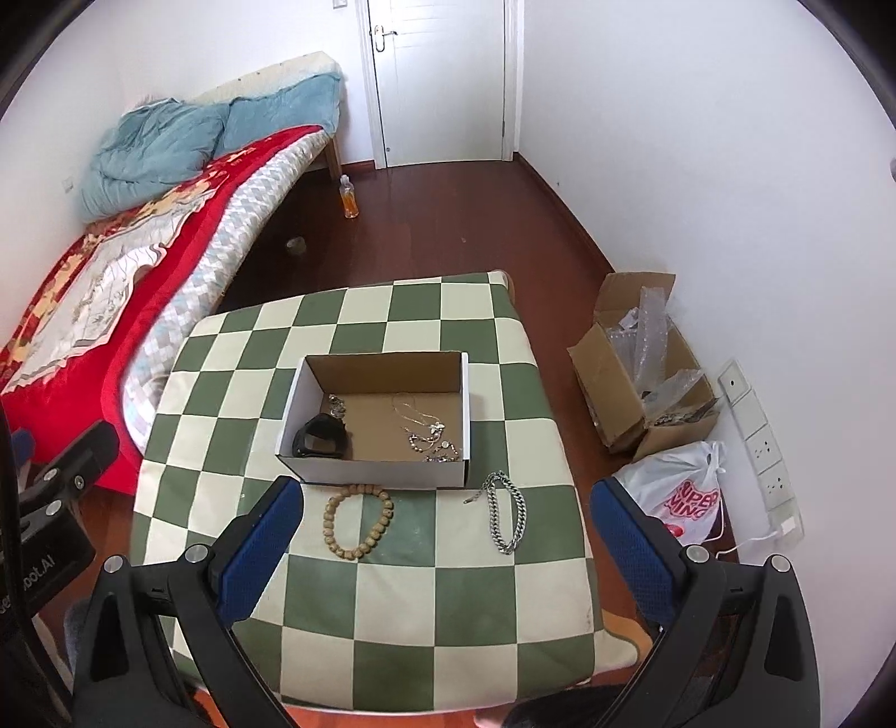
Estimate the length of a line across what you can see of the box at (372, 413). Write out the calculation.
True span ≈ 13.1 cm
Endpoints: (372, 353), (372, 484)
Span in pixels = 484 - 353 = 131 px
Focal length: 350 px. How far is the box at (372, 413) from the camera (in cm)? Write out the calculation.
Distance from the camera = focal length * true span / span in pixels = 350 * 13.1 / 131 = 35.0 cm
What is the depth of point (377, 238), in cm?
137.4
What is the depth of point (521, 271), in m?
1.21
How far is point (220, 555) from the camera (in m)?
0.06
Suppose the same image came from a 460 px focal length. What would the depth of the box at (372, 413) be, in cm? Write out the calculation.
Distance from the camera = focal length * true span / span in pixels = 460 * 13.1 / 131 = 46.0 cm
